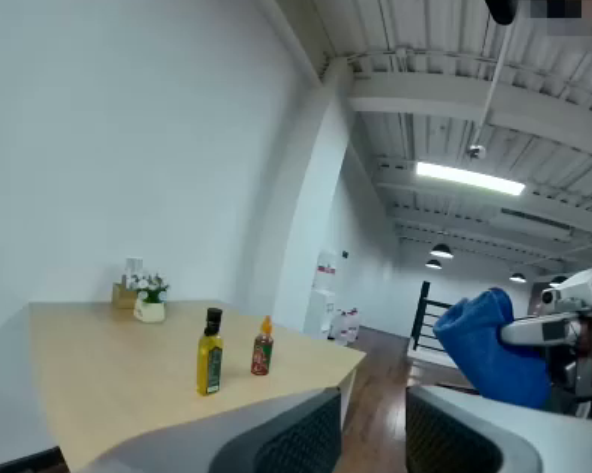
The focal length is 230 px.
Input: What is the true 3D distance from the spot at (465, 150) to the spot at (474, 150)?
[A] 1.47 metres [B] 0.94 metres
Output: B
Input: What is the depth value of the spot at (286, 201)?
[A] 0.36 metres [B] 1.70 metres [C] 0.79 metres
Output: B
Input: Please report the distance between the lens and the spot at (474, 150).
[A] 0.95 metres [B] 1.57 metres
Output: B
Input: Looking at this photo, is the spot at (395, 241) or the spot at (320, 317) farther from where the picture was taken?
[A] the spot at (320, 317) [B] the spot at (395, 241)
Output: B
Input: What distance is the spot at (568, 268) from the camera at?
[A] 1.59 metres [B] 2.55 metres [C] 0.99 metres [D] 0.62 metres
Output: B
Input: What's the distance to the spot at (465, 150) from the camera position?
[A] 1.07 metres [B] 2.28 metres
Output: B
